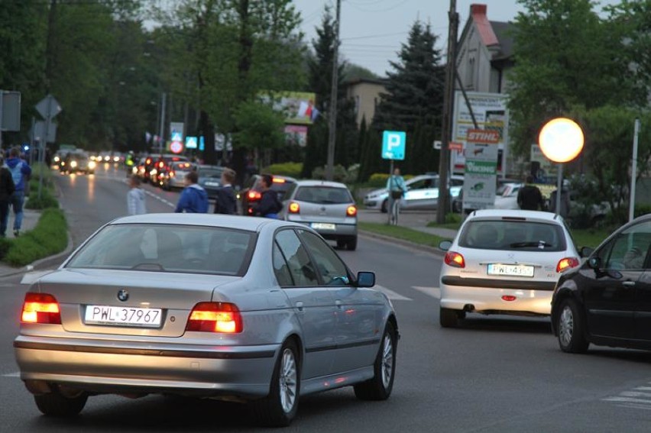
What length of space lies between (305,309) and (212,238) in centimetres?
77

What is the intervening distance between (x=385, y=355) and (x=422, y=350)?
380cm

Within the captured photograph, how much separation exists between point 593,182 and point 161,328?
36005mm

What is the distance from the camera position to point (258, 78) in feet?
249

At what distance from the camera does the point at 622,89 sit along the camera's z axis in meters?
62.2

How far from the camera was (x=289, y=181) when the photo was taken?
47.2 m

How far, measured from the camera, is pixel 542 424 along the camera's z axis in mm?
9953

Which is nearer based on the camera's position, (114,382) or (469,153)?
(114,382)

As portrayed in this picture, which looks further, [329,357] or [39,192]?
[39,192]

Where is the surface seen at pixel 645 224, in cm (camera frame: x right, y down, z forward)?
(317, 8, 1447)

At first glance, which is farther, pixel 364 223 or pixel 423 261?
pixel 364 223

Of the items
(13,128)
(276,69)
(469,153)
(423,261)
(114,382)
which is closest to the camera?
(114,382)

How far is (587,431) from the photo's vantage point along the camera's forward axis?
968 cm

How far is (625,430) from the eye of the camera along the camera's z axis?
32.2 feet

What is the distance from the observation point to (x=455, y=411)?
10.5 metres

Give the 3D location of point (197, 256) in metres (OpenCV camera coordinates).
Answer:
(-0.81, 0.26, 9.23)

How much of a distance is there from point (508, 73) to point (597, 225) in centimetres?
2009

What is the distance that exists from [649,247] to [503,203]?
117 ft

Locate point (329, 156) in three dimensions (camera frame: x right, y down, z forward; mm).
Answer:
(174, -2465, 60469)

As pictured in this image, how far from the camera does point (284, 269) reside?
9508 millimetres

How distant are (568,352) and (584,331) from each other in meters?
0.41

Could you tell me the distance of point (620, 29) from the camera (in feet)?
200

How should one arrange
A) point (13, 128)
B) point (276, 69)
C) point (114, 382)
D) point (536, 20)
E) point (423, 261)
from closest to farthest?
1. point (114, 382)
2. point (13, 128)
3. point (423, 261)
4. point (536, 20)
5. point (276, 69)
